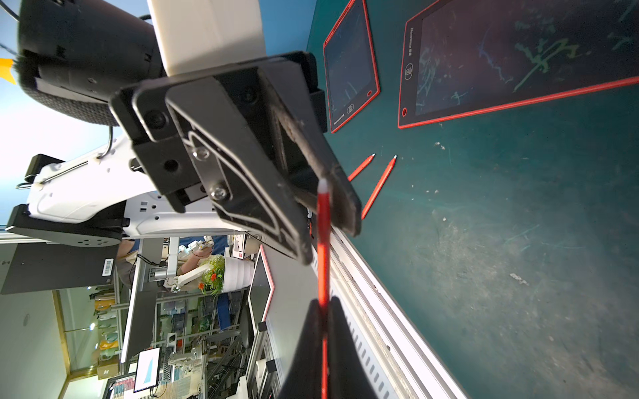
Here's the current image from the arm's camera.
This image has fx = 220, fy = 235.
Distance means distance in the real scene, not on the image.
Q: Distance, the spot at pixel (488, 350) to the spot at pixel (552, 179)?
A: I get 15.6 centimetres.
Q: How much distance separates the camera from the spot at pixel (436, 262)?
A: I'd say 26.1 centimetres.
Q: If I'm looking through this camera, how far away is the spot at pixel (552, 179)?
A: 18.1 centimetres, roughly.
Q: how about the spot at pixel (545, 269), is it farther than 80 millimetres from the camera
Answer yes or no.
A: yes
